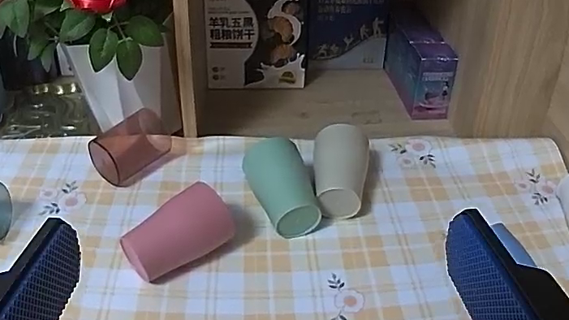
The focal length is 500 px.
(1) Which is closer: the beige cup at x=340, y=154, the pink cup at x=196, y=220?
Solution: The pink cup
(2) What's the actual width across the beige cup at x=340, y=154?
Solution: 2.5 in
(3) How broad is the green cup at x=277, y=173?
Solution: 2.5 in
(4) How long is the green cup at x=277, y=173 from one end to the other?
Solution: 4.7 in
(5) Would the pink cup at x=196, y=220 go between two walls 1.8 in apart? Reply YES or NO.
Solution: NO
